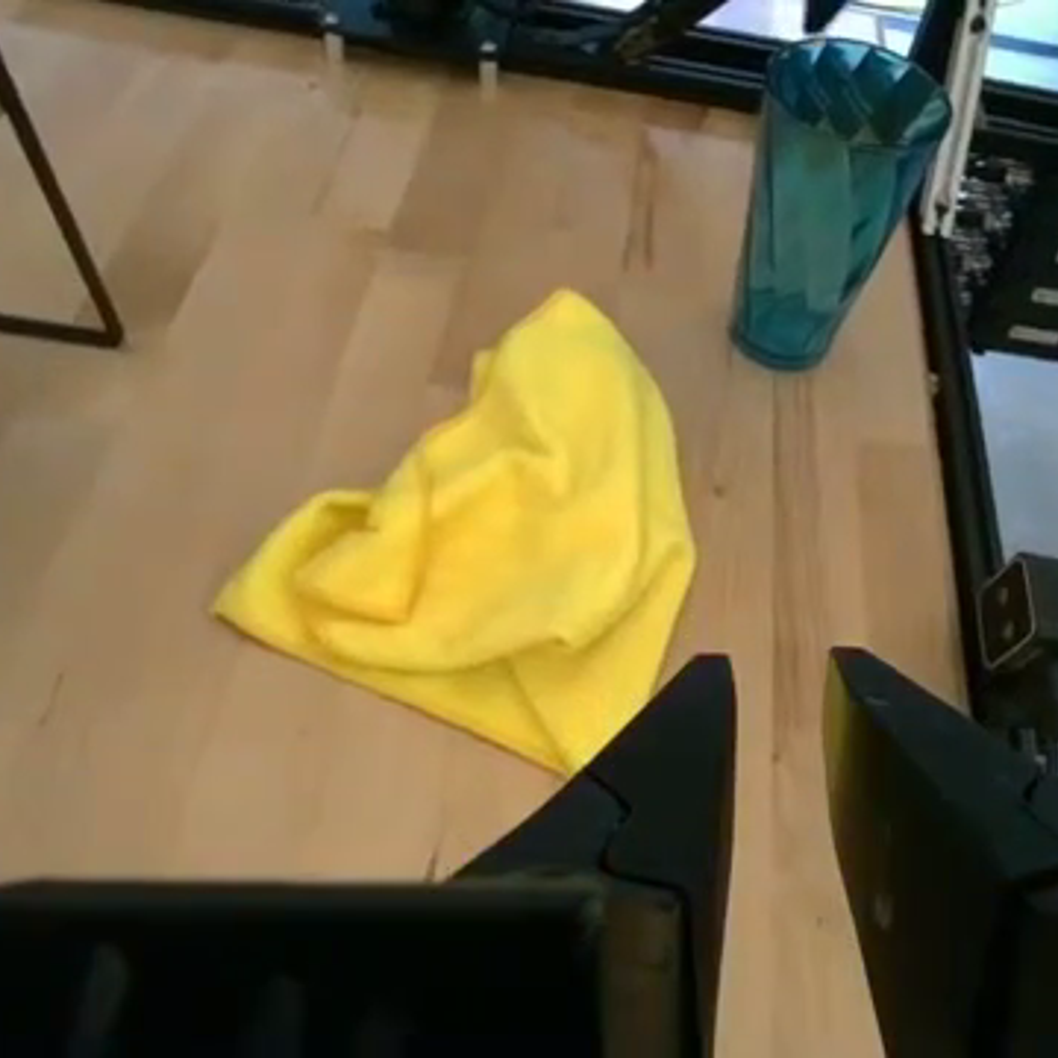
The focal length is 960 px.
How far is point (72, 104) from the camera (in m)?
0.594
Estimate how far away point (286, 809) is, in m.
0.382
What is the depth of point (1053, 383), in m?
1.901
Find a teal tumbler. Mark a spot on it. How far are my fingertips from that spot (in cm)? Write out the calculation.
Where the fingertips would meet: pixel (758, 705), depth ≈ 11.0 cm
Teal tumbler: pixel (853, 121), depth ≈ 47.5 cm
Ahead = object depth - fingertip depth = 47.5 - 11.0 = 36.5 cm
Right of the fingertips ≈ 8.2 cm
Down from the fingertips ≈ -22.8 cm
Distance = √(ahead² + right² + down²) = √(36.5² + 8.2² + (-22.8)²) = 43.8 cm
